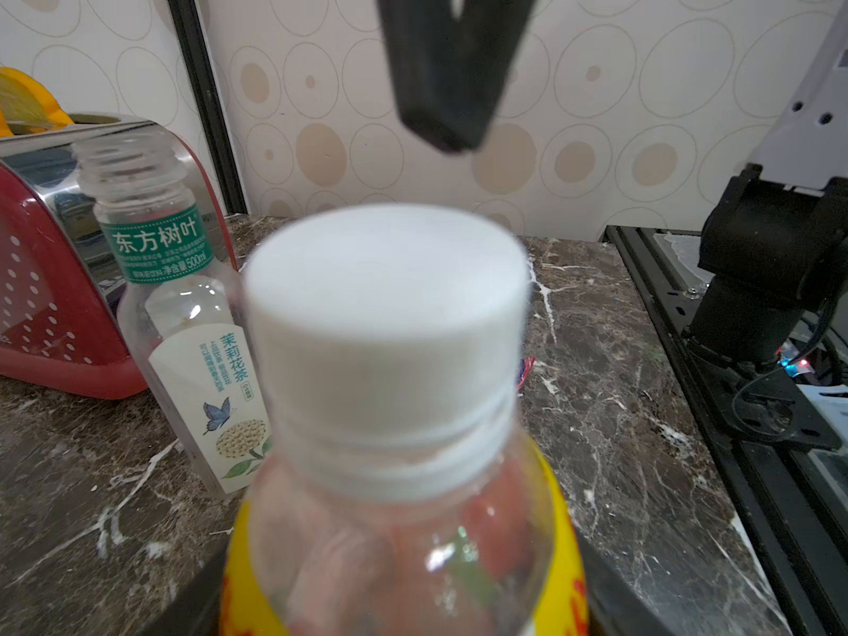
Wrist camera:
The green label near (161, 250): still ahead of the fingertips after they advance 17 cm in the direction they face? Return a boolean. False
If the hand keeps moving straight where it points, how far until the fingertips are level with the bottle near (179, 308)? No need to be exact. Use a full sentence. The along-axis distance from the fingertips to the bottle near (179, 308) works out to 9 cm.
Align with the yellow-red label near (561, 610): left or right? Use a full sentence. The lateral correction needed for the yellow-red label near (561, 610) is to the right.
Compute the lateral displacement of the bottle near (179, 308) from the center of the fingertips. No need to be exact. Use a full sentence. The left/right displacement of the bottle near (179, 308) relative to the tool tip is 11 cm to the left.
Horizontal and vertical move so the jaws point at the green label near (161, 250)? No need to be exact. Use a full sentence. Pointing the fingers straight at the green label near (161, 250) calls for a shift of 11 cm to the left and 4 cm up.
